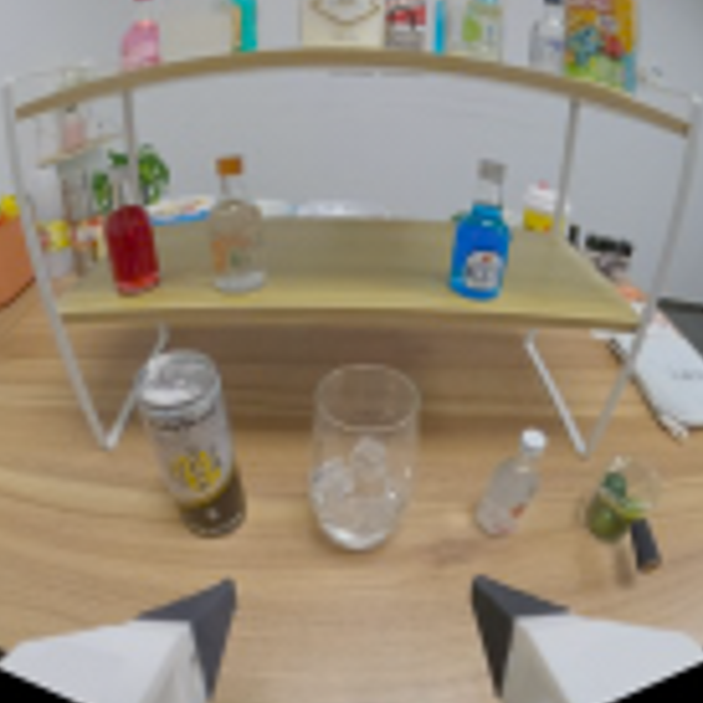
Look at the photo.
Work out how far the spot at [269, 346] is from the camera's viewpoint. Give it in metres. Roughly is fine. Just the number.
0.54
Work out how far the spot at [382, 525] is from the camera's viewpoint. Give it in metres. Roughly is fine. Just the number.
0.29
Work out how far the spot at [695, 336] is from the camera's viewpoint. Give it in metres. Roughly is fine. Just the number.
2.11
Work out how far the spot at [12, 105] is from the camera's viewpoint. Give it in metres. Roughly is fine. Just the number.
0.20
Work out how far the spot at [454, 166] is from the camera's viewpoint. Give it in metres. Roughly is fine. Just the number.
1.97
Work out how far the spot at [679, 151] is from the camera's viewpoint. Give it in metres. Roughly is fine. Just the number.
1.80
